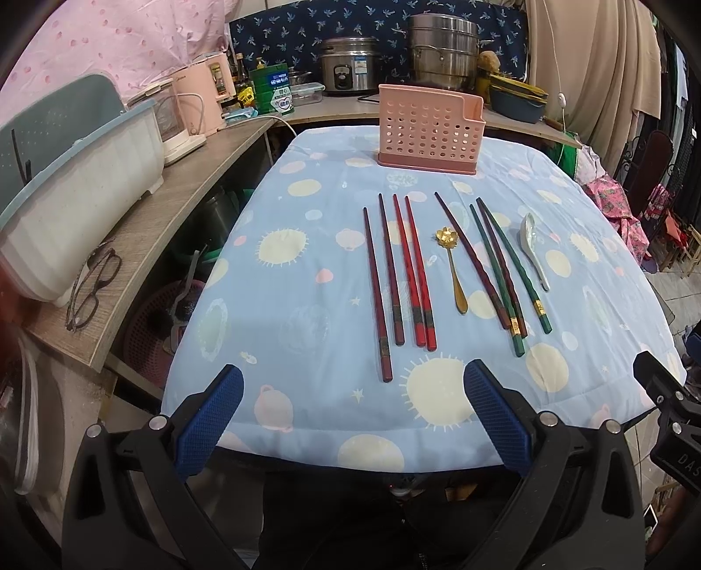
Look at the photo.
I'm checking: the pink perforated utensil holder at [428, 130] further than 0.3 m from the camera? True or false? True.
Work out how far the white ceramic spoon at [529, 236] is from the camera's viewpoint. ~0.295 m.
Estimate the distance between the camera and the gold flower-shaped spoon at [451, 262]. ~0.288 m.
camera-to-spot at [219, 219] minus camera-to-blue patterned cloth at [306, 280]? ~0.350 m.
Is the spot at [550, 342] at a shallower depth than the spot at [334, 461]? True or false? False.
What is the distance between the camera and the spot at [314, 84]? ~0.835 m.
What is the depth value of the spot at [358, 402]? ~0.196 m.
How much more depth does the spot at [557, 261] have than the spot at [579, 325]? ~0.063 m.
